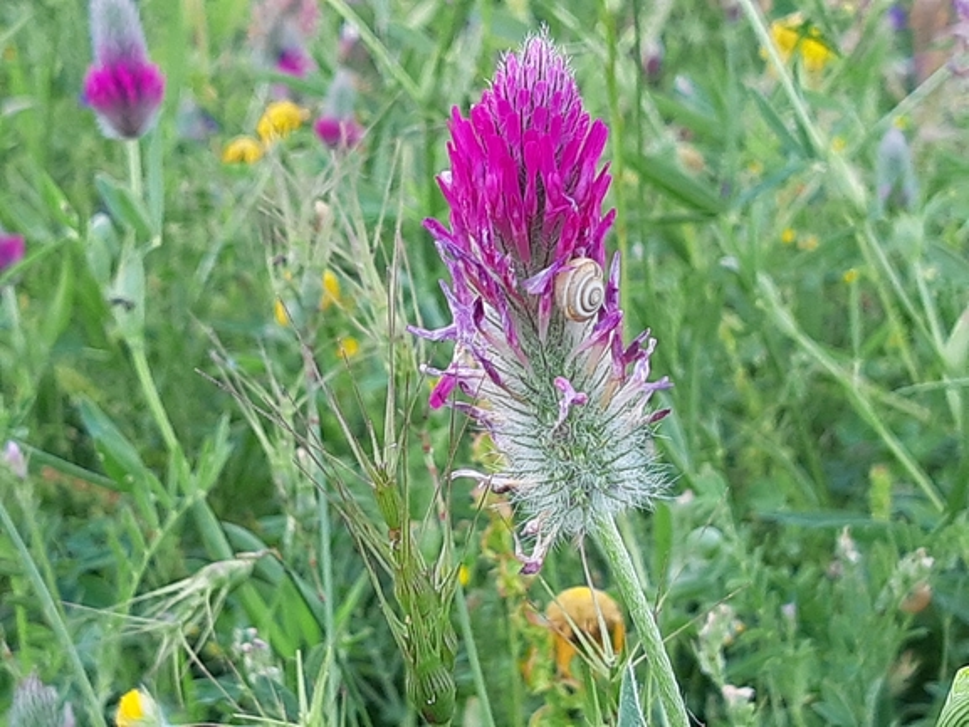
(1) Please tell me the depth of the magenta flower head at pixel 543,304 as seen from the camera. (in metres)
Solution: Somewhere near 0.246 m.
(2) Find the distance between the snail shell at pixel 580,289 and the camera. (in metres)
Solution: The camera is 0.243 m from the snail shell at pixel 580,289.
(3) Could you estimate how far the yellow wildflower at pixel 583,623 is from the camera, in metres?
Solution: Maybe 0.298 m.
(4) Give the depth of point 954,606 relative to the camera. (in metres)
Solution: Roughly 0.351 m.
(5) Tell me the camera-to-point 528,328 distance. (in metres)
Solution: 0.250 m.
